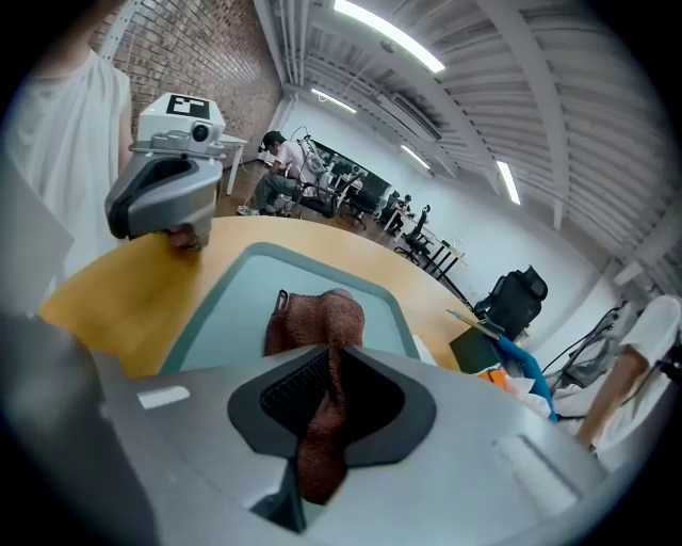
(1) For this image, determine the depth of the surface at (470, 271). Report lengths in centimeters. Number only.
Solution: 304
(2) What distance separates the cloth at (320, 320) from the camera? Report lengths in centimeters. Number only.
Solution: 13
(3) Would you say the tray at (229, 292) lies more than 8 centimeters from where the camera is?
Solution: yes
(4) From where the camera is, is the surface at (448, 211) the more distant one compared to the surface at (298, 160)?
Solution: yes
(5) Measure how much further back the surface at (421, 247) is relative to the surface at (262, 211). Report lengths in centimeters. Number only.
Solution: 131
(6) From the camera, how far is the surface at (385, 208)? Report lengths in centimeters. Number only.
Solution: 426
(7) Estimate depth: the surface at (393, 202). Report lengths in centimeters. Number only.
Solution: 420
(8) I'd like to know the distance between the tray at (229, 292) and the surface at (393, 202). Report lengths in centimeters. Number only.
Solution: 475
